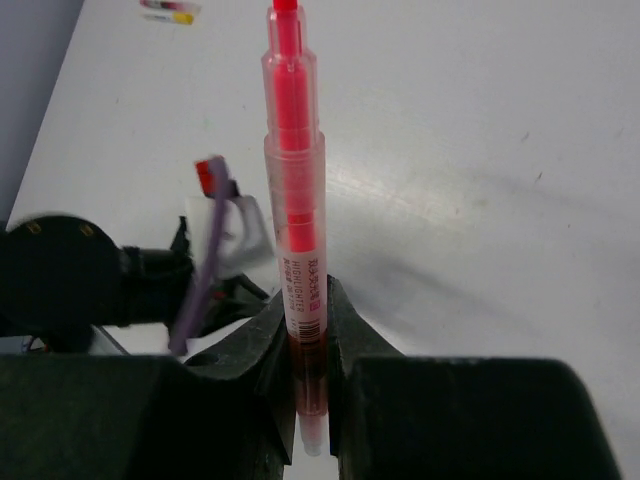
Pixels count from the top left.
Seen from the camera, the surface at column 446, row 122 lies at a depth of 13.8 in.
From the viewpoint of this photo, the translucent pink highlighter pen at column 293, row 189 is 2.5 in away.
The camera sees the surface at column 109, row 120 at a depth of 24.5 in.
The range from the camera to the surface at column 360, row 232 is 14.9 in.
